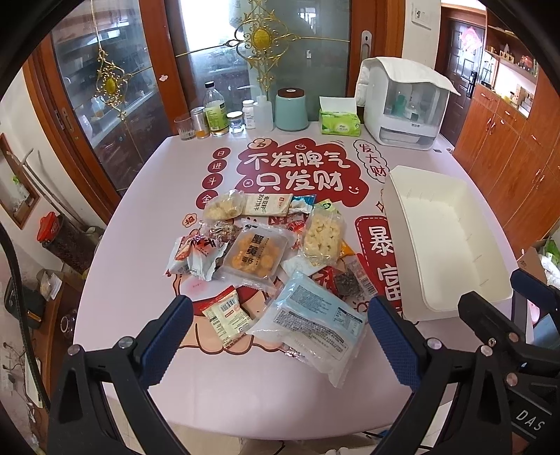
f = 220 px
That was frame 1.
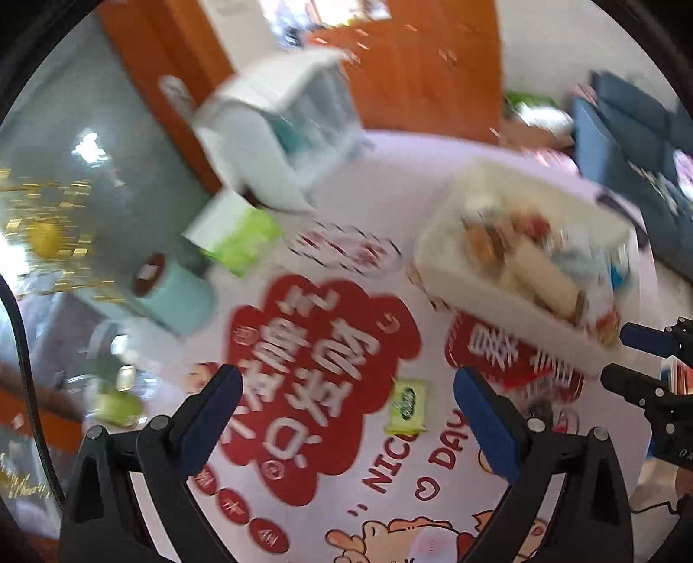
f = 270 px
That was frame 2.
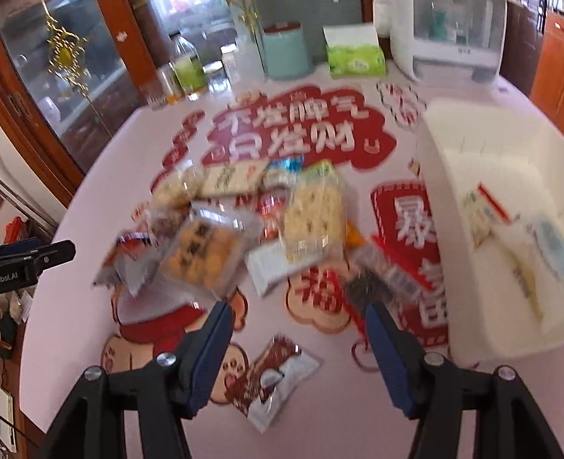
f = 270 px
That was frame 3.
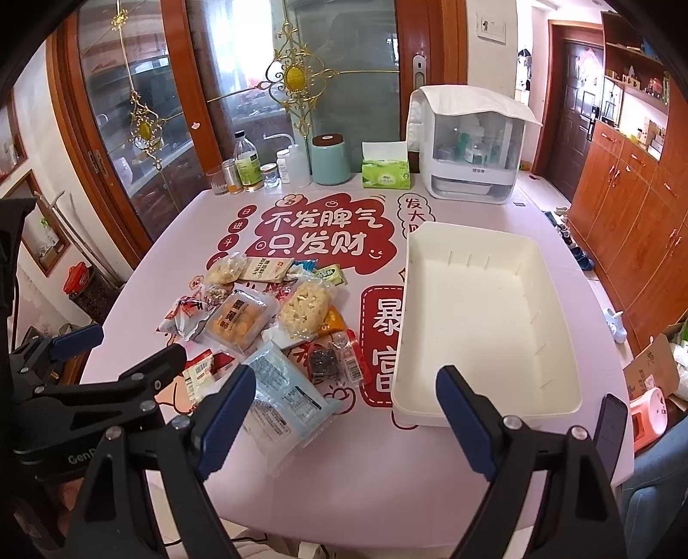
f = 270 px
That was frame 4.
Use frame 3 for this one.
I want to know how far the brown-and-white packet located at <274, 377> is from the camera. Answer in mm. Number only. 223
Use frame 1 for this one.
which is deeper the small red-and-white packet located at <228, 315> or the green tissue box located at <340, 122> green tissue box
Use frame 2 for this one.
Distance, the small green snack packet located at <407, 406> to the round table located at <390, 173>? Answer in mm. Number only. 461
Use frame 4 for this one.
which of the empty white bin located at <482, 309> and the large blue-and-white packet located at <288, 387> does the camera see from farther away empty white bin
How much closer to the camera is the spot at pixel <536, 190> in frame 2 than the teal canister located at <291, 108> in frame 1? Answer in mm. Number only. 269
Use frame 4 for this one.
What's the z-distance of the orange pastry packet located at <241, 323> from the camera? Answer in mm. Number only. 381
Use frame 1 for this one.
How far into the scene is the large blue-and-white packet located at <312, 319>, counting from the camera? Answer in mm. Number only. 274
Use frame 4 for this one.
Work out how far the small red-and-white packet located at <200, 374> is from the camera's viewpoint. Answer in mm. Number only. 354
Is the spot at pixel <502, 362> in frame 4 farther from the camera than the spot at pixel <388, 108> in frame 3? nope
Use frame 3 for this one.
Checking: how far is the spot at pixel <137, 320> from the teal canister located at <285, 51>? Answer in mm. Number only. 601
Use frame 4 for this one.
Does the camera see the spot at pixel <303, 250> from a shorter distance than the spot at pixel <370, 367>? nope
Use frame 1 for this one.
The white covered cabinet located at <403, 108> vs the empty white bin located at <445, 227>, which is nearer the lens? empty white bin
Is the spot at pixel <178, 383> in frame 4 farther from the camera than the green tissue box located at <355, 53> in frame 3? nope
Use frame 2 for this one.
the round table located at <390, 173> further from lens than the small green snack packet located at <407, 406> yep
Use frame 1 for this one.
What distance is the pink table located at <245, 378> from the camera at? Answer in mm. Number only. 272
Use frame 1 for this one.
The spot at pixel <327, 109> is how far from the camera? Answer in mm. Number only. 615
